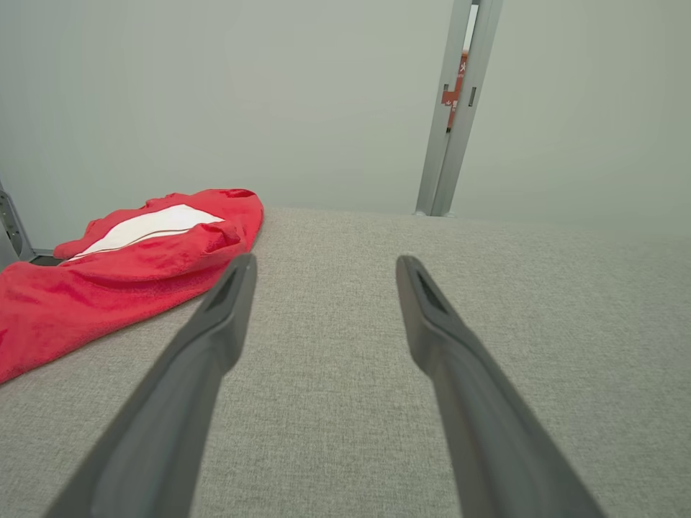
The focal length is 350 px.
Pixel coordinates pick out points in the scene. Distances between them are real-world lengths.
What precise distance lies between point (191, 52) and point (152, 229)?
0.466m

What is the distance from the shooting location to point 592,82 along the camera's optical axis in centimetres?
66.0

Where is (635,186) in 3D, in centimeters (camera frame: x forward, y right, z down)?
(76.9, 61.2, -15.3)

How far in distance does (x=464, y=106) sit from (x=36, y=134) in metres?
0.891

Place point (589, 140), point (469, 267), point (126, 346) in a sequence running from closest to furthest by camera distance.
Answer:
point (126, 346), point (469, 267), point (589, 140)

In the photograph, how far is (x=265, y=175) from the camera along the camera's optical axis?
73.8 centimetres

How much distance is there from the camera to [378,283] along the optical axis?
1.063 feet

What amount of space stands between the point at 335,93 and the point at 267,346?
55.7cm

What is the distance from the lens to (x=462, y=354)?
0.075 m

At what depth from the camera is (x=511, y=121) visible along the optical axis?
0.696 meters

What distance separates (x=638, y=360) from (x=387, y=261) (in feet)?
0.679

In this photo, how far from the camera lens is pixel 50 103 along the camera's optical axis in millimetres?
642

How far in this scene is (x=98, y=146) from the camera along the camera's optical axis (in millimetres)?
693

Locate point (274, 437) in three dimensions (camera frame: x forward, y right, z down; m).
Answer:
(0.201, -0.041, 0.103)

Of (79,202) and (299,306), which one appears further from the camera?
(79,202)

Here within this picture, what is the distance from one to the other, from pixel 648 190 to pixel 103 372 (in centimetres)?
100.2

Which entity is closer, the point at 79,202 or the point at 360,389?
the point at 360,389

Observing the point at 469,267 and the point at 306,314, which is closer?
the point at 306,314

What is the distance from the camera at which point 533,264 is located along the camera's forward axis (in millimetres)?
376

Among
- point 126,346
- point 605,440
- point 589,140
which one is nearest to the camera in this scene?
point 605,440

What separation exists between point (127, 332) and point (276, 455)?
0.499 ft

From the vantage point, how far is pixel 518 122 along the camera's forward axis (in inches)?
27.45

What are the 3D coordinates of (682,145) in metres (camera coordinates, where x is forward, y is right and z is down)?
(0.724, 0.677, -0.228)
